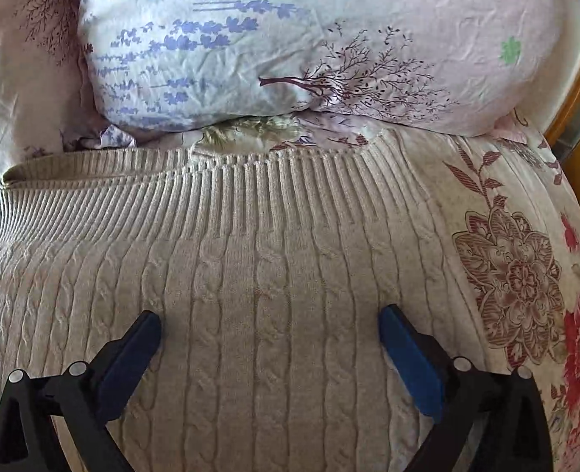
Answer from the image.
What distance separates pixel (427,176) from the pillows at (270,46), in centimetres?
Approx. 13.7 centimetres.
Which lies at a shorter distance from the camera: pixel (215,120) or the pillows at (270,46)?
The pillows at (270,46).
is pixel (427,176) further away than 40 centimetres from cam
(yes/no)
No.
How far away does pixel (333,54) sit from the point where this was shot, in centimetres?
Approx. 12.2 centimetres.
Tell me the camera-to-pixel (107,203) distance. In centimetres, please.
Approx. 13.9 centimetres.
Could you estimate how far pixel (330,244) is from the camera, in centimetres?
Approx. 12.6 centimetres.
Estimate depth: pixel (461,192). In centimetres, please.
Approx. 17.0 centimetres.
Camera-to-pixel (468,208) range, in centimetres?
Approx. 16.4 centimetres.
